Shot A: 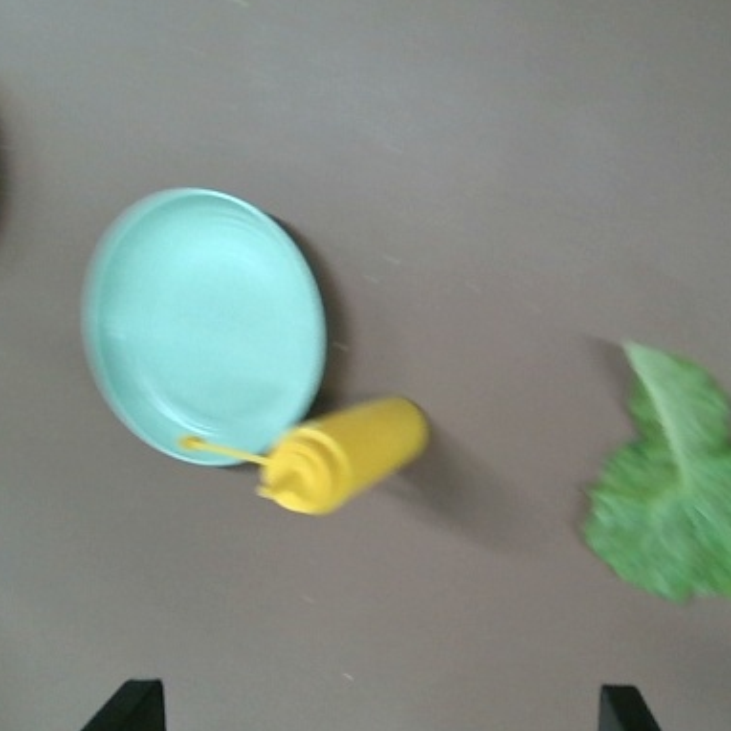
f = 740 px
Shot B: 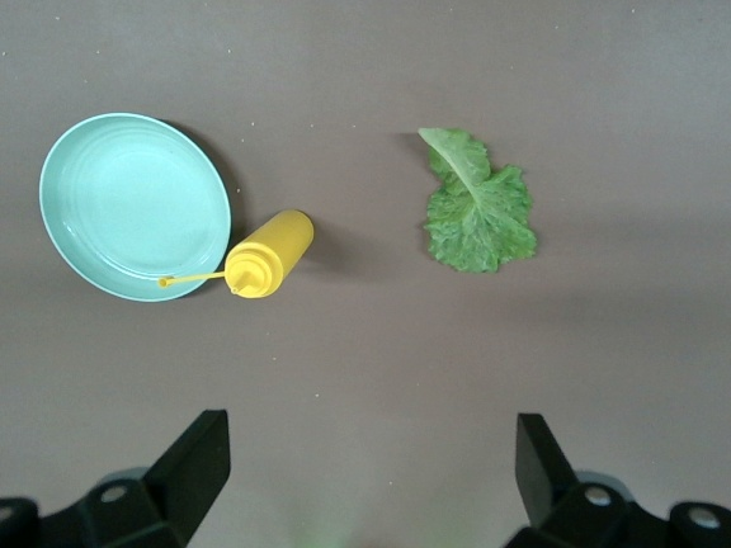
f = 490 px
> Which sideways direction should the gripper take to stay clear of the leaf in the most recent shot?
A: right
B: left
B
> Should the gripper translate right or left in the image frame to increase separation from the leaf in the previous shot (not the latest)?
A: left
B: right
A
